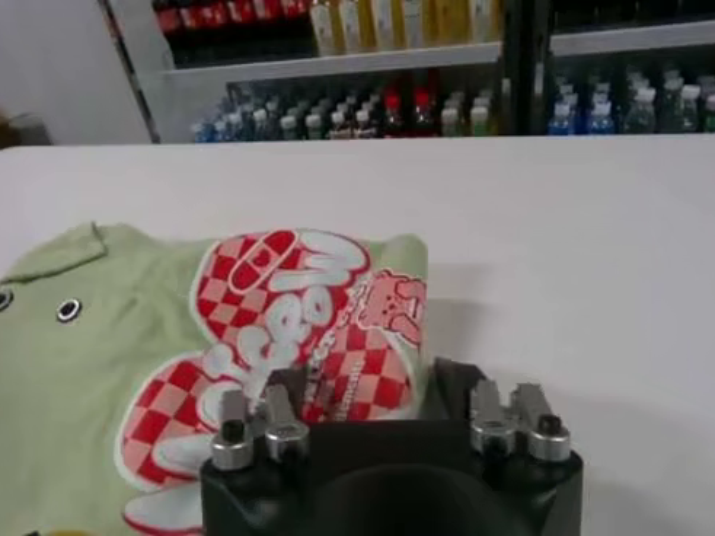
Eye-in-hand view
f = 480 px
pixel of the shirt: (112, 379)
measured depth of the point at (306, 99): 1433 mm
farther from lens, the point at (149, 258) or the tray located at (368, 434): not in view
